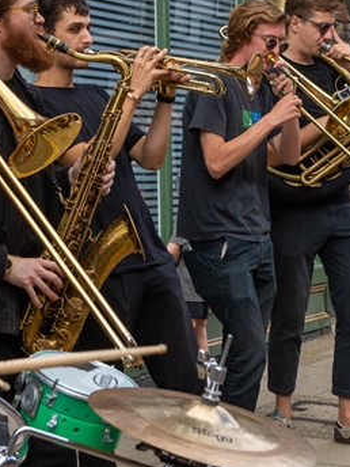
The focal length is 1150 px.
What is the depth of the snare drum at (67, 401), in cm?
277.1
